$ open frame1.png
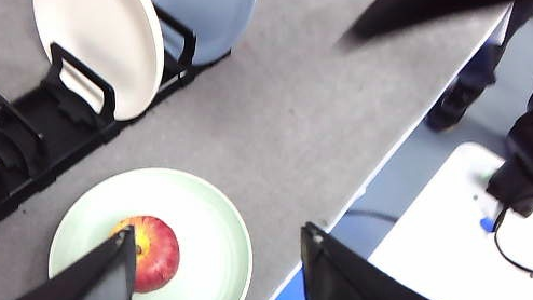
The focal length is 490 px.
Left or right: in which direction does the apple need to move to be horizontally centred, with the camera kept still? right
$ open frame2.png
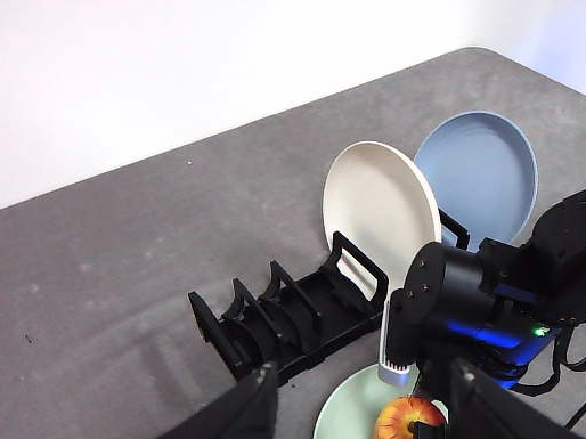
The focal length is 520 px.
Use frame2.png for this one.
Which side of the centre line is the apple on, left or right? right
